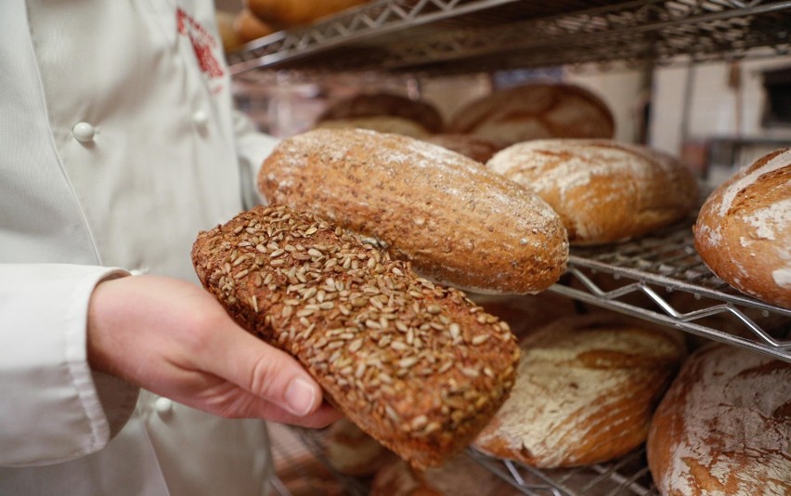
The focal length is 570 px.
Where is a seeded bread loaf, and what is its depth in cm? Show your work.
Location: (362, 329)
Edge pixels: (214, 228), (493, 412)
Span in the image = sqrt((493 - 214)^2 + (412 - 228)^2) = 334 px
Real span ≈ 21.0 cm
Depth = focal length * real span / span in the image = 570 * 21.0 / 334 = 35.8 cm
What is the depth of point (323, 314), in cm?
36.4
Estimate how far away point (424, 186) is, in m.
0.456
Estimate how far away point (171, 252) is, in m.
0.527
